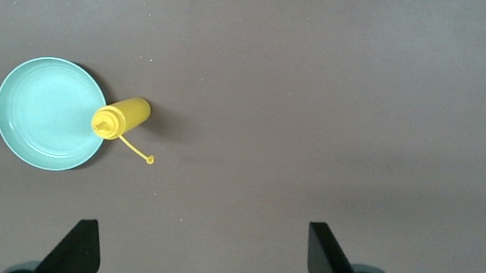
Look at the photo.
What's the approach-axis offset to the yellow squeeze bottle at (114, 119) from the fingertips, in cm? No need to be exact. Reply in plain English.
The yellow squeeze bottle at (114, 119) lies ahead of the gripper tips, along the gripper axis, by 32 cm.
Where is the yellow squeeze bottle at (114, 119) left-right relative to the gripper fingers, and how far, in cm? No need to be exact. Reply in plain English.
Taken left-right from the claw, the yellow squeeze bottle at (114, 119) is located 14 cm to the left.
